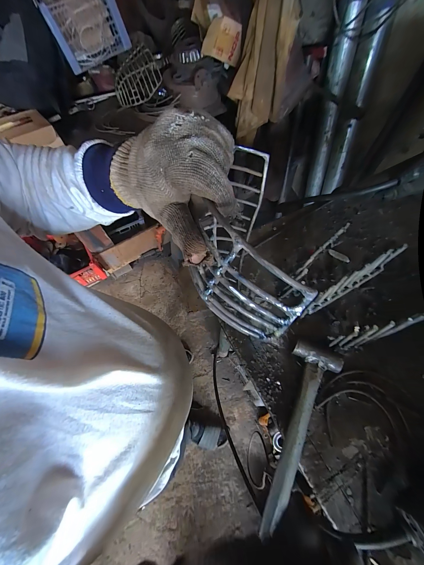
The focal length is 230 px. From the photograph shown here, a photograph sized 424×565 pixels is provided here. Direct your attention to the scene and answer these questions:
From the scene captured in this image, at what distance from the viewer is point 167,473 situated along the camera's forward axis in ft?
1.295

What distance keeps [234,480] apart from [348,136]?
1.515 m

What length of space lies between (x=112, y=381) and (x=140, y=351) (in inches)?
1.79

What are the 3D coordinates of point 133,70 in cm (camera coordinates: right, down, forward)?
(-31.2, -84.0, 89.2)

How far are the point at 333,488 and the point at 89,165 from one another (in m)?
0.479

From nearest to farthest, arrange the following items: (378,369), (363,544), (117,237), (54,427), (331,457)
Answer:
(54,427) < (363,544) < (331,457) < (378,369) < (117,237)

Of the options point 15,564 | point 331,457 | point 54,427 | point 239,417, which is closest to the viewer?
point 15,564

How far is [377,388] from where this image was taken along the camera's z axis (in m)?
0.336

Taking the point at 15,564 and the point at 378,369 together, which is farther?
the point at 378,369

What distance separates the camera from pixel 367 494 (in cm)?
28.6

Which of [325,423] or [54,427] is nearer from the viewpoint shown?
[54,427]

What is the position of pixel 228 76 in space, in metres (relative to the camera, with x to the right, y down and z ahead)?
(0.062, -0.803, 0.876)

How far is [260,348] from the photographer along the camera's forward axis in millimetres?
366

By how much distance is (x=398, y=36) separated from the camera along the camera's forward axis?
0.690 meters

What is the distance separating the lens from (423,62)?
26.96 inches

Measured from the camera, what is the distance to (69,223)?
294 millimetres

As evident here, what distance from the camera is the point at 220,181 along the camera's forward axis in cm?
16.3

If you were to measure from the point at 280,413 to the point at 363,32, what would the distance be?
3.675 ft

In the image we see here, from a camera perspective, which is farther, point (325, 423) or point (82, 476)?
point (325, 423)

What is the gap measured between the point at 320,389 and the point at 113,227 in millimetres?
1303

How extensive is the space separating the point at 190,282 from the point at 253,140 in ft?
2.406

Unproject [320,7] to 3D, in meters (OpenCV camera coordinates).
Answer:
(0.422, -1.071, 0.877)

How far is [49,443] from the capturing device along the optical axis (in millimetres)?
178
